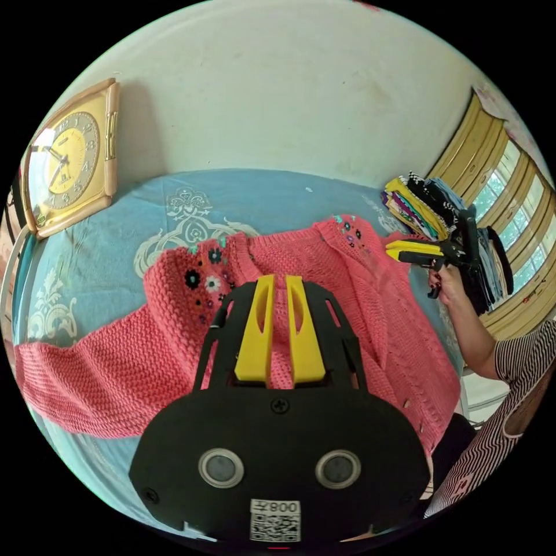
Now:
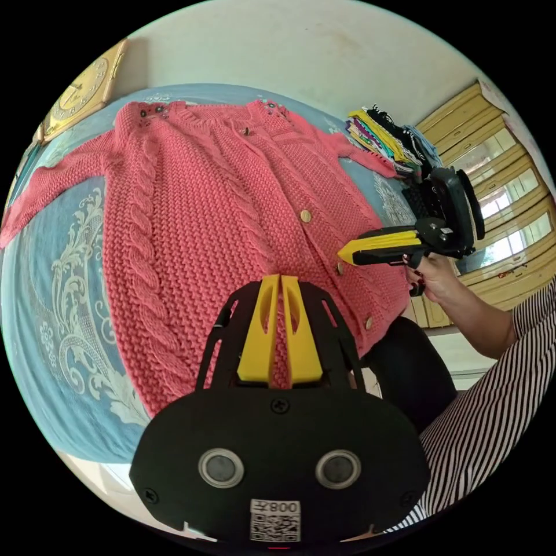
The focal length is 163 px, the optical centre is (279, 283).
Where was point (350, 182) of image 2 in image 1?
[422, 320]
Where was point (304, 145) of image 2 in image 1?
[386, 290]
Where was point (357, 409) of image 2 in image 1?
on the gripper
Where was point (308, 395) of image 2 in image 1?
on the gripper
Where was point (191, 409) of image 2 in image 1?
on the gripper
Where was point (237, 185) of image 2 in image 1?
hidden
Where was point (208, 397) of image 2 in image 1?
on the gripper
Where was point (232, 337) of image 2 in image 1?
on the gripper
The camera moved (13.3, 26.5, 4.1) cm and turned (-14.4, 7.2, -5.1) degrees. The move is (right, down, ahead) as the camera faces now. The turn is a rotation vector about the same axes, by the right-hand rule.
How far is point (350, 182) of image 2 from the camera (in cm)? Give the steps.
In image 1: (422, 320)
Lens distortion: too large to triangulate
Depth by eye ≈ 31.1 cm
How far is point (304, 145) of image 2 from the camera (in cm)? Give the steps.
In image 1: (386, 290)
Lens distortion: too large to triangulate
Depth by eye ≈ 28.6 cm
